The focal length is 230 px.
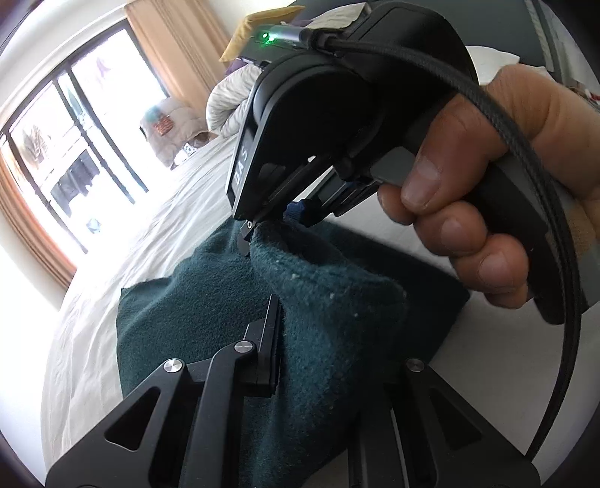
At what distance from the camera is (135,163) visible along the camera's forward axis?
1870mm

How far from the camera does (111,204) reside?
1802mm

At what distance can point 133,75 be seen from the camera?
4.754ft

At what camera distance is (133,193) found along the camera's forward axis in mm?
1900

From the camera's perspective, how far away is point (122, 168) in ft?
5.703

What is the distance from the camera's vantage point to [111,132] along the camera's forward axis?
160.7cm

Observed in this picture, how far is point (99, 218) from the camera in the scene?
1.785 meters

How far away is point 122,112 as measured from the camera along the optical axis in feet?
5.210
